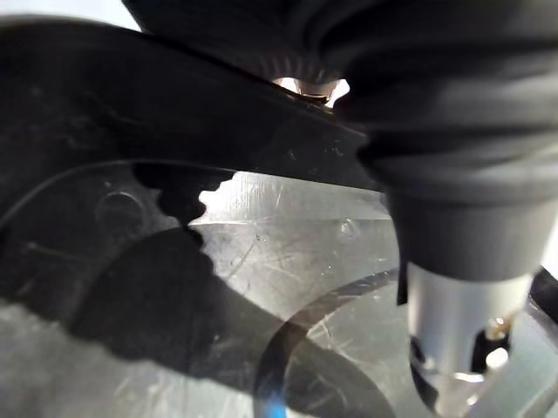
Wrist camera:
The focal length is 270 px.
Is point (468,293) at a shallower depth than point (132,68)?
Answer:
Yes
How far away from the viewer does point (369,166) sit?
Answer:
About 65 mm
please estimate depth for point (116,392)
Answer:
About 97 mm
